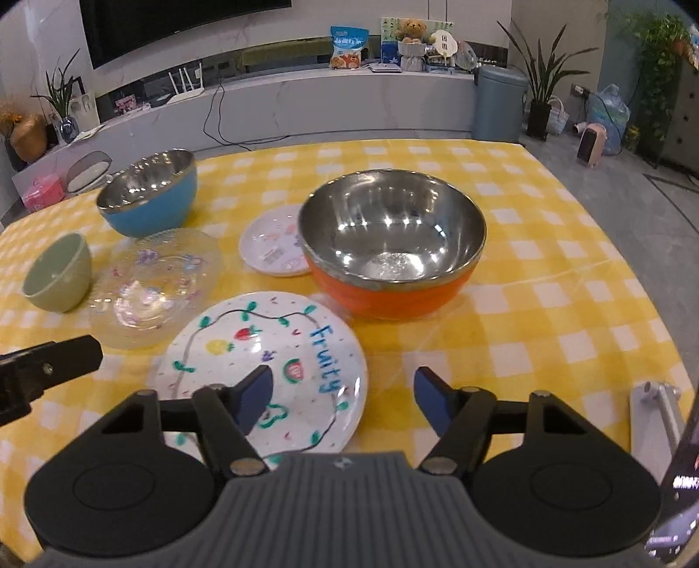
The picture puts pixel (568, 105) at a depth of 1.4 m.
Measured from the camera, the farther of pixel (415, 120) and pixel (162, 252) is pixel (415, 120).
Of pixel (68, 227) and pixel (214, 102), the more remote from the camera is pixel (214, 102).
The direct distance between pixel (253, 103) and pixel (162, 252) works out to 1.4 m.
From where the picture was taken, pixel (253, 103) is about 1.3 m away.
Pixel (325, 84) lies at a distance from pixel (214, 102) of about 0.5 m.
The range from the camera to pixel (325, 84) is 1.3 m.
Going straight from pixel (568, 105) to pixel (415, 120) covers 1.1 m.
